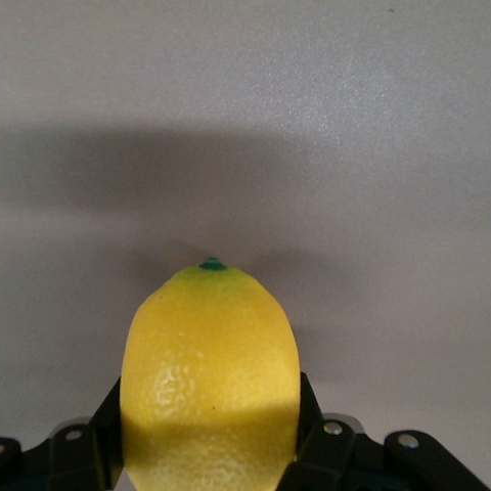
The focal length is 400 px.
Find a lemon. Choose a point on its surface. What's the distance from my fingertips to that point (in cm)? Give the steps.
Where the fingertips would meet: at (212, 391), depth ≈ 16.4 cm
Lemon: at (210, 383), depth ≈ 11.2 cm
Forward = object depth - fingertip depth = 11.2 - 16.4 = -5.2 cm
Right of the fingertips ≈ 0.3 cm
Down from the fingertips ≈ -2.1 cm
Straight-line distance = √(forward² + right² + down²) = √((-5.2)² + 0.3² + (-2.1)²) = 5.6 cm
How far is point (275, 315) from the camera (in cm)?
13.4
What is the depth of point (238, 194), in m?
0.158
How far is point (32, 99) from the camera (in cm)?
14.7
